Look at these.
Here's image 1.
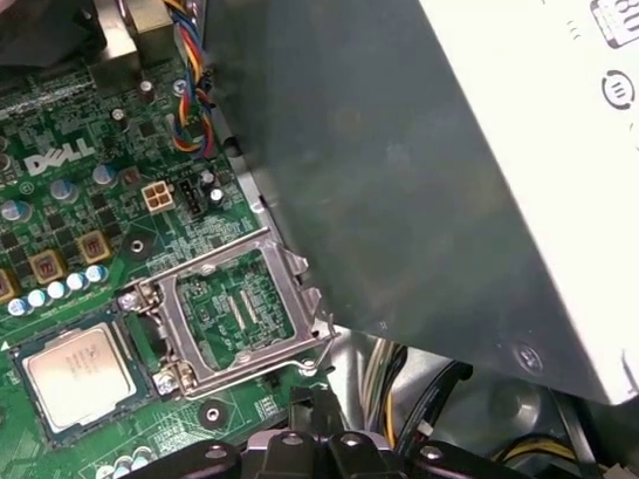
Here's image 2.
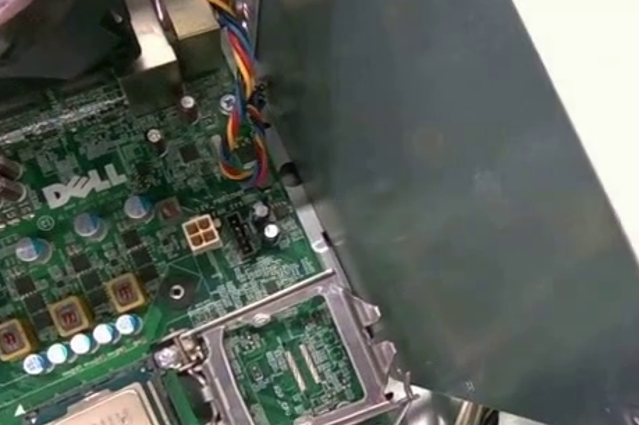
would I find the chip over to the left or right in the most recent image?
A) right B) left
B

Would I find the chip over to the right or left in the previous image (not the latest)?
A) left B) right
A

